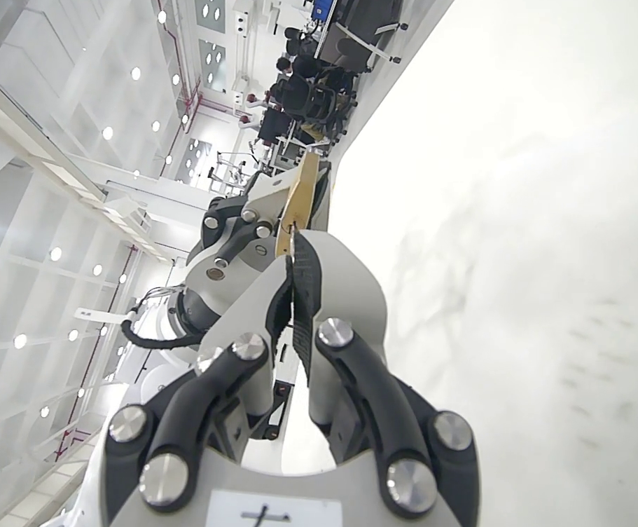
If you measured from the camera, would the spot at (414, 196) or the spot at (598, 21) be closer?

The spot at (598, 21)

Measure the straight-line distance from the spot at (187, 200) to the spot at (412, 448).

17.5ft

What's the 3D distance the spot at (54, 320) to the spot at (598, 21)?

19.8ft

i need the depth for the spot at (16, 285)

11.9ft

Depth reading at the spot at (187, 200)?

16.1ft

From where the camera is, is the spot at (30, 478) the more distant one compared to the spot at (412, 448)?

Yes

